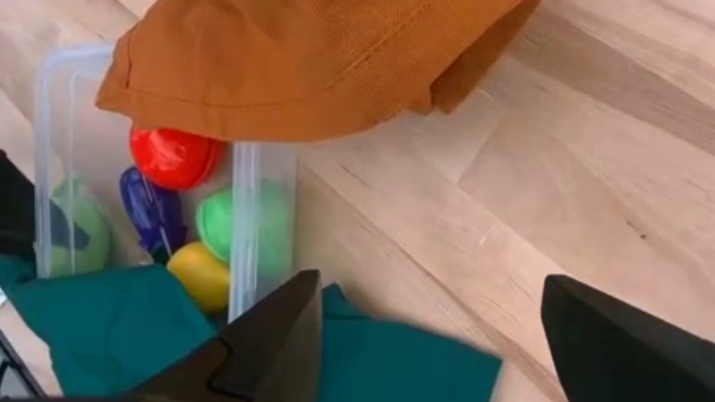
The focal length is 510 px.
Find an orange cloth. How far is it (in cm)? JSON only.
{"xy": [336, 22], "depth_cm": 10.4}
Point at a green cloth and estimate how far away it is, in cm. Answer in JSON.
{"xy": [117, 320], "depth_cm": 28.3}
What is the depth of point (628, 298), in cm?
23.5
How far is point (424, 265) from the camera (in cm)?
28.0
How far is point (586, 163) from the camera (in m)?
0.24
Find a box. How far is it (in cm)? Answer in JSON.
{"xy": [83, 133], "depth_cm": 33.4}
